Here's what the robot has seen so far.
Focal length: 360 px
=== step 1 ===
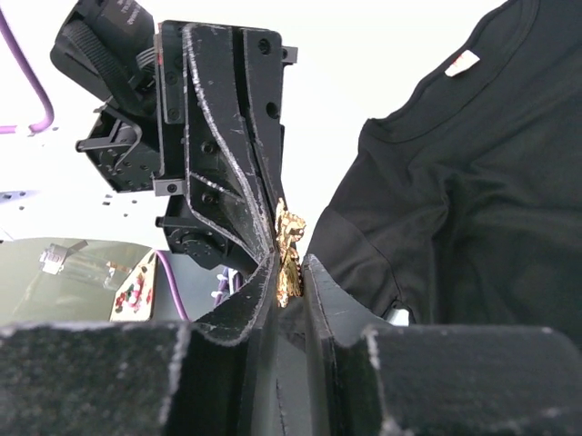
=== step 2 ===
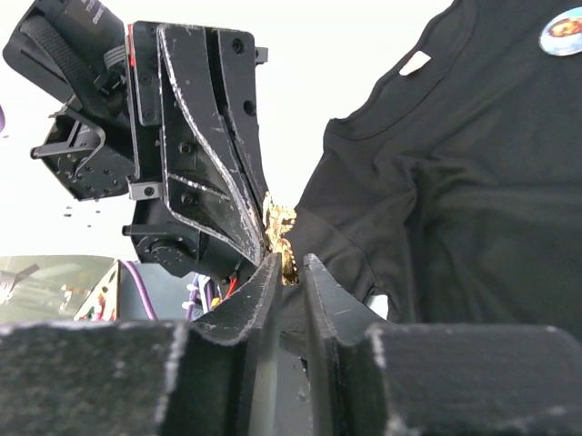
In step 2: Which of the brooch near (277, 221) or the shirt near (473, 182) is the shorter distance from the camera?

Looks like the brooch.

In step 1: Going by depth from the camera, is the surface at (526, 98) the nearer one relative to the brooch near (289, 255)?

No

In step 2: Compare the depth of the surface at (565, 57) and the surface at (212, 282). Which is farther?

I'd go with the surface at (212, 282).

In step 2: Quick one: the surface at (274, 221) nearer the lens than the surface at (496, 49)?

Yes

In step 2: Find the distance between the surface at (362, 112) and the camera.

I'd estimate 42 centimetres.

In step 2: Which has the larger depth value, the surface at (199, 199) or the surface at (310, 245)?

I think the surface at (310, 245).

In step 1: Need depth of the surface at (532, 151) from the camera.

The depth is 28 centimetres.

